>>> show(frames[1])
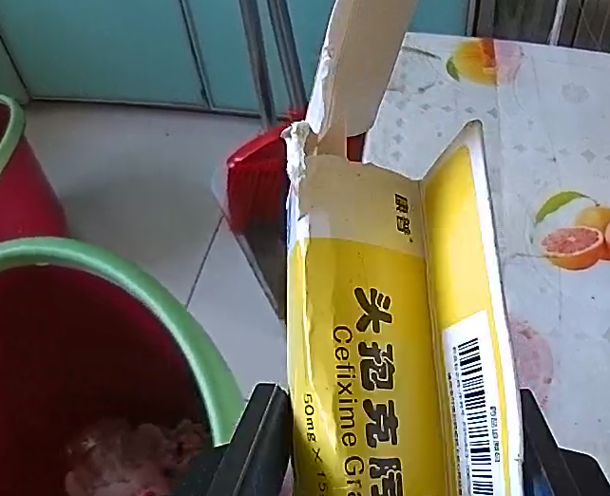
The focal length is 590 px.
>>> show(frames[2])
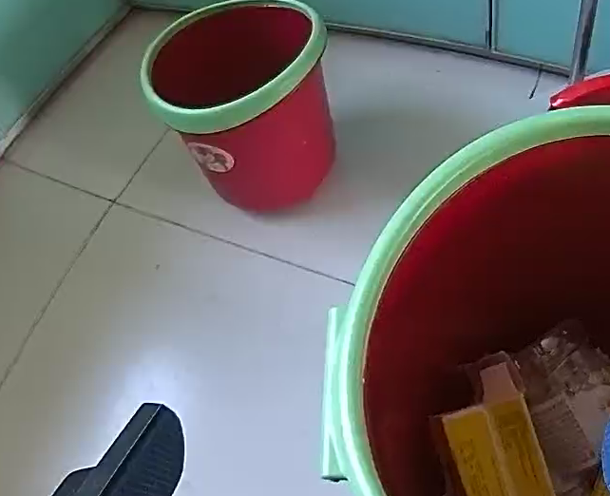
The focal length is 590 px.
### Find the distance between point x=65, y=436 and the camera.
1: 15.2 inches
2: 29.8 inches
2

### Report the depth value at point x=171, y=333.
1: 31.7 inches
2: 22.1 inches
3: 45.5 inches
1

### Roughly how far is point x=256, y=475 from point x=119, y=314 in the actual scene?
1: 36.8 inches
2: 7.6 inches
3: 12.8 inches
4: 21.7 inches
3

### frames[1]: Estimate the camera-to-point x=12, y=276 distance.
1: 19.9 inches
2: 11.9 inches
2

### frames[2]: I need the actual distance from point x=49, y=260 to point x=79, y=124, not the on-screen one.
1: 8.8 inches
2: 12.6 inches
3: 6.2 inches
2

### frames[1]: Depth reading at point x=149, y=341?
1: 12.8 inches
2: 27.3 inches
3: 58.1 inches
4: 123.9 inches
1

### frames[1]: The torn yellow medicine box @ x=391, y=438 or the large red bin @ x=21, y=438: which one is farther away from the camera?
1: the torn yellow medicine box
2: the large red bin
2

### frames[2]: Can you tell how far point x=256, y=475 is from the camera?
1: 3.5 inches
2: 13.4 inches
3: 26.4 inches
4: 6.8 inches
3

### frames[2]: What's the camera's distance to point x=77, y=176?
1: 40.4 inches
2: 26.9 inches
1

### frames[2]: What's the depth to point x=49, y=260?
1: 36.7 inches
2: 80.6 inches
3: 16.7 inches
1

